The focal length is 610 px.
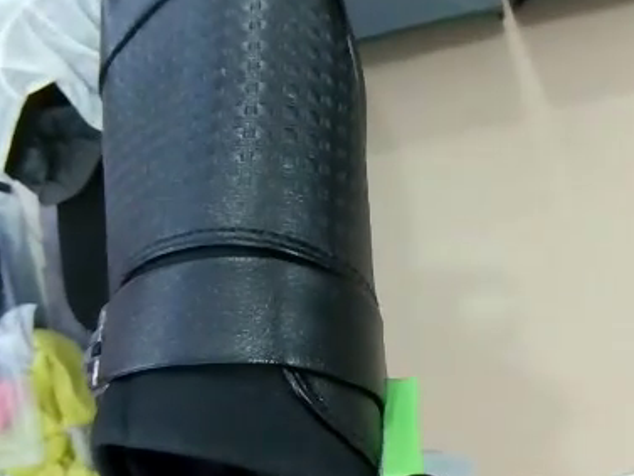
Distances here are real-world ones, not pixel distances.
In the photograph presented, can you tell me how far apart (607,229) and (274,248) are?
1.152 ft

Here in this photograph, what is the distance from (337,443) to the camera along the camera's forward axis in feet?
0.364

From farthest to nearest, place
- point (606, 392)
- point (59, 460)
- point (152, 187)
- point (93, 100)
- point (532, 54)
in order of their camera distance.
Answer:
point (59, 460) → point (93, 100) → point (532, 54) → point (606, 392) → point (152, 187)

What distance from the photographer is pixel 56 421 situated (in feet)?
4.486

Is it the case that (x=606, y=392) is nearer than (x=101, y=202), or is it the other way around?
(x=606, y=392)

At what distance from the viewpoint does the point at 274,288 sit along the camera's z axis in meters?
0.118

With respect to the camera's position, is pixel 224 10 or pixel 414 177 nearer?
pixel 224 10

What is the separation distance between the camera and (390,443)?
125mm

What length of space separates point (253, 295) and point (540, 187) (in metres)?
0.348

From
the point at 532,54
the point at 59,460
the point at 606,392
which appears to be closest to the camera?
the point at 606,392

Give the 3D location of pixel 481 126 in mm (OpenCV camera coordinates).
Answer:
(120, -82, 430)

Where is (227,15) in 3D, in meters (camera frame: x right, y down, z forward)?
(-0.022, -0.052, 0.137)

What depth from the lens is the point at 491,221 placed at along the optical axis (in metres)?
0.422

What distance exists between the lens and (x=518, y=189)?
41.9 centimetres

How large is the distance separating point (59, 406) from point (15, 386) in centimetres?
13.3

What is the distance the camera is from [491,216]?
42.3cm

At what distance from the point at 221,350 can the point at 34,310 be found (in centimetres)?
148.9

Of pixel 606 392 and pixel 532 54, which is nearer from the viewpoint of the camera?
pixel 606 392

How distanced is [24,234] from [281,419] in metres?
1.626

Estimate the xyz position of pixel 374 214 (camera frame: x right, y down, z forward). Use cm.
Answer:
(4.2, -1.7, 44.6)

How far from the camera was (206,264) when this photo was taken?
11.9 centimetres

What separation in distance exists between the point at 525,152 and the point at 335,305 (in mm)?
340

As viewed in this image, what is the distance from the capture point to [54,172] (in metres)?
1.083
